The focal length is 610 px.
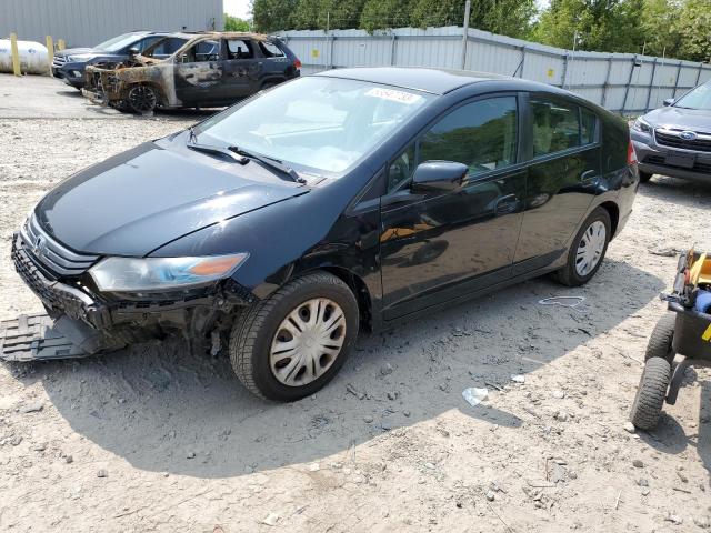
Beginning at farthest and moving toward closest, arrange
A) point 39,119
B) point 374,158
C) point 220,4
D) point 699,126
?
point 220,4, point 39,119, point 699,126, point 374,158

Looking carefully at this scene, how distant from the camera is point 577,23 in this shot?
2494 centimetres

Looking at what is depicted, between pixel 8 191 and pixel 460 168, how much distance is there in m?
5.10

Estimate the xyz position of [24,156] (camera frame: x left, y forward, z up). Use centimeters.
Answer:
(427, 794, 143)

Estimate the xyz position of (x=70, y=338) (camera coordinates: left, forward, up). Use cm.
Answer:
(141, 305, -36)

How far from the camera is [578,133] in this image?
475 centimetres

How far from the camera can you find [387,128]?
3.55 m

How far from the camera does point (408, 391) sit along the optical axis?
349 centimetres

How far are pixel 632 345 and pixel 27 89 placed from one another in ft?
52.7

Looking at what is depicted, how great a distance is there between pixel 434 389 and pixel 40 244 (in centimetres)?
224

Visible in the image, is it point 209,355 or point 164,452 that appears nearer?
point 164,452

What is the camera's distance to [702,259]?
3490mm

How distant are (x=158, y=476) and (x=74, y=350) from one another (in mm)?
917

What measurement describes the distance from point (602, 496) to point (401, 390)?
3.80ft

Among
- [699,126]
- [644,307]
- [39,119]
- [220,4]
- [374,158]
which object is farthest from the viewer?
[220,4]

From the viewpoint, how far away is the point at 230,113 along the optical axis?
4.30 m

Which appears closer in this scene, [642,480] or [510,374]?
[642,480]

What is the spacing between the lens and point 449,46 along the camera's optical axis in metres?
16.4

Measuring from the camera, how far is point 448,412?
333cm

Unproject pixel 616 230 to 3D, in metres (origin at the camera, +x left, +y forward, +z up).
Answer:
(-2.24, 5.29, 0.31)

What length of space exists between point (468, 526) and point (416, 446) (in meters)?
0.52

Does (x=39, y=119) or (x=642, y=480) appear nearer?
(x=642, y=480)

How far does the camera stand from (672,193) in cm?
906
